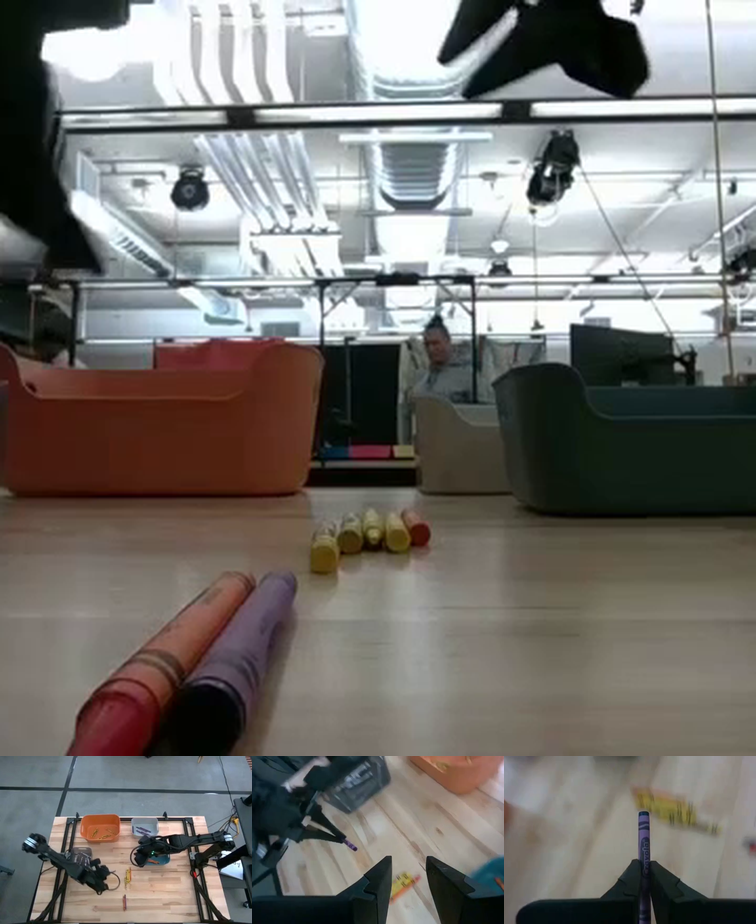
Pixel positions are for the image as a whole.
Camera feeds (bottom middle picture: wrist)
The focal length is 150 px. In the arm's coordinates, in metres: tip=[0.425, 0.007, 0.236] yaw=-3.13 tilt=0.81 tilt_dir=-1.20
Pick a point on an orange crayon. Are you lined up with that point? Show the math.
Orange crayon: at (502, 885)
Where the gripper would land, going straight down: (442, 888)
Gap right in the picture ≈ 0.110 m
Gap up in the picture ≈ 0.003 m
Picture right, in the arm's axes = (cos(yaw), sin(yaw)) = (cos(-3.13), sin(-3.13)) = (-1.000, -0.012)
Picture up, in the arm's axes = (-sin(yaw), cos(yaw)) = (0.012, -1.000)
Move = gap right × picture right + gap up × picture up = 0.110 × (-1.000, -0.012) + 0.003 × (0.012, -1.000) = (-0.110, -0.004) m
Target = tip + move = (0.425, 0.007) + (-0.110, -0.004) = (0.315, 0.003) m
Distance to move = √((-0.110)² + (-0.004)²) = 0.110 m
Lined up (within 0.02 m)? 0.110 ≥ 0.02, so no
